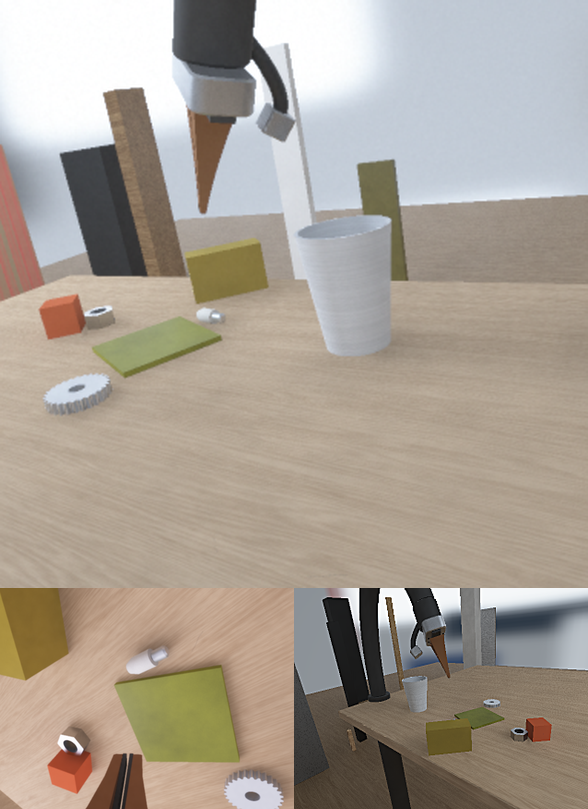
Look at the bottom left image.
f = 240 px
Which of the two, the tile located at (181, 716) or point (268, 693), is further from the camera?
The tile located at (181, 716)

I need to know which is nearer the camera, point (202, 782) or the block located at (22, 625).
The block located at (22, 625)

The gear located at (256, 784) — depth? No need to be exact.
~23 cm

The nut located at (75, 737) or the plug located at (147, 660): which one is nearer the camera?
The plug

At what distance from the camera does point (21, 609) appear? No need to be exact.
~17 cm

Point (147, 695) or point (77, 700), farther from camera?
Point (77, 700)

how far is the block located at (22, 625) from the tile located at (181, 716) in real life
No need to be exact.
~15 cm

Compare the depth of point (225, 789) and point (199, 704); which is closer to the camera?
Point (199, 704)

